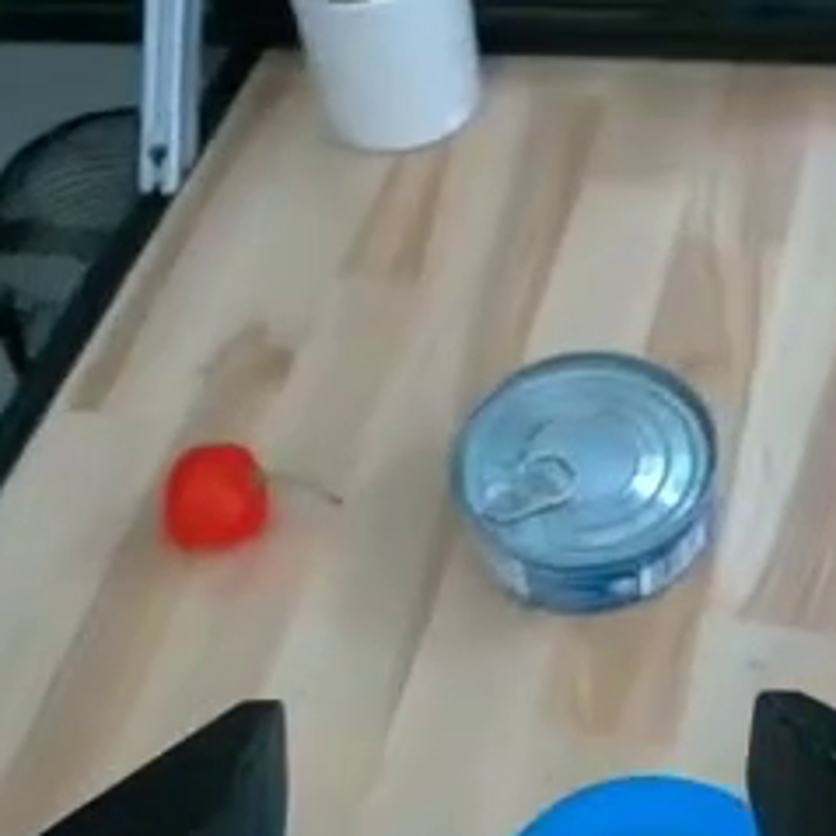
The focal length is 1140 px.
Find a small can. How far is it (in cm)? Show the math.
Pixel: (585, 445)
Edges: (456, 482), (711, 482)
Apparent span = 711 - 456 = 255 px
Real span ≈ 8.1 cm
Distance = focal length * real span / apparent span = 1140 * 8.1 / 255 = 36.2 cm
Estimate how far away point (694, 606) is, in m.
0.366
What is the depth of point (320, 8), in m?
0.467
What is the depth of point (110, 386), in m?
0.468
